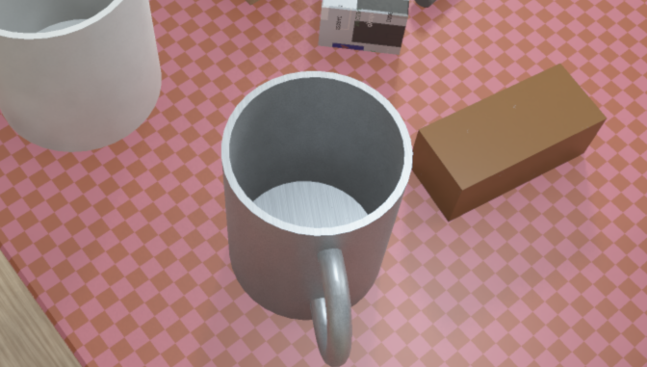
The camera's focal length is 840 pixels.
**Question:** Less than 0.31m between the lens and the mug at (314, 180)? (yes/no)
**Answer:** no

**Question:** the camera and the block at (504, 141) less than 0.64m apart? (yes/no)
**Answer:** yes

**Question:** How much distance separates the camera from the spot at (39, 348) (m)?
**Answer:** 1.062

**Question:** How far apart, point to point, are the mug at (314, 180) and the block at (504, 141) (m)?
**Answer:** 0.096

